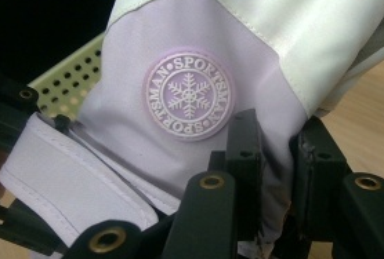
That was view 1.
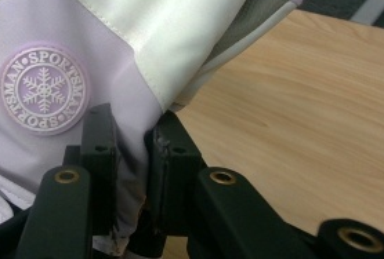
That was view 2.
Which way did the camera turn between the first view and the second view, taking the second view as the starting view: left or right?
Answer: left
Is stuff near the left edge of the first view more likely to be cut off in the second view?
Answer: yes
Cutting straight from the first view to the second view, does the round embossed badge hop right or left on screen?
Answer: left
